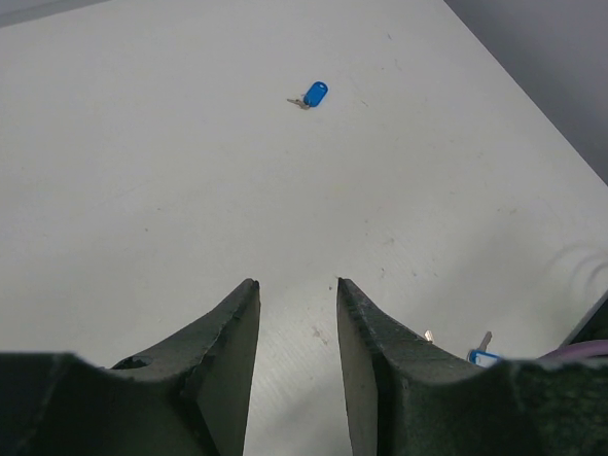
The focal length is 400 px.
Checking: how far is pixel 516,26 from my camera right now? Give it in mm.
698 millimetres

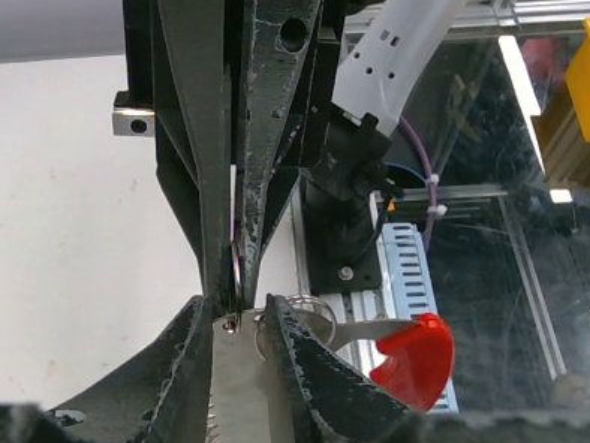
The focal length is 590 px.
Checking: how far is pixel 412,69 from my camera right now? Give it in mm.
486 millimetres

